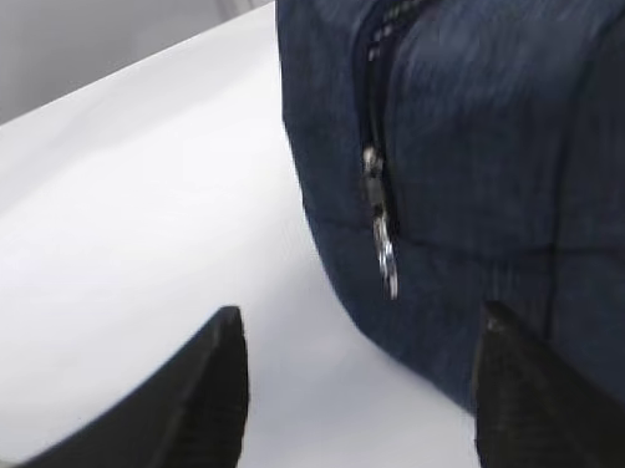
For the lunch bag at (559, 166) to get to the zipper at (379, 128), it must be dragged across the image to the left.
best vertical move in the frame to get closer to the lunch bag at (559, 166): up
